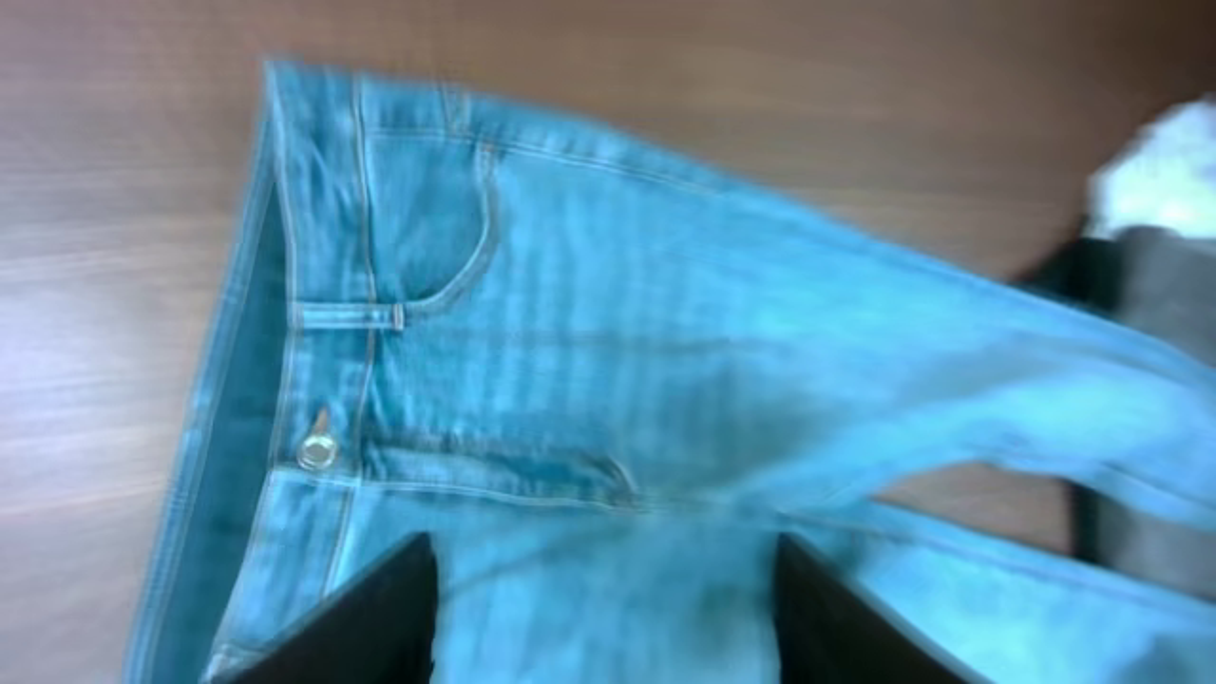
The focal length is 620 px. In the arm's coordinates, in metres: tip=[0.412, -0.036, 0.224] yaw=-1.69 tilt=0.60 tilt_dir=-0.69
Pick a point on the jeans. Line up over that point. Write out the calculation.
Jeans: at (572, 360)
Where the gripper would land: (446, 427)
Error right in the picture ≈ 0.066 m
Error up in the picture ≈ 0.035 m
Picture right, in the arm's axes = (cos(yaw), sin(yaw)) = (cos(-1.69), sin(-1.69)) = (-0.119, -0.993)
Picture up, in the arm's axes = (-sin(yaw), cos(yaw)) = (0.993, -0.119)
Move = error right * picture right + error up * picture up = 0.066 * (-0.119, -0.993) + 0.035 * (0.993, -0.119) = (0.027, -0.070) m
Goal = tip + move = (0.412, -0.036) + (0.027, -0.070) = (0.439, -0.106) m
Length of the move = sqrt(0.027^2 + (-0.070)^2) = 0.075 m
Lined up to begin with (within 0.02 m)? 0.075 >= 0.02, so no
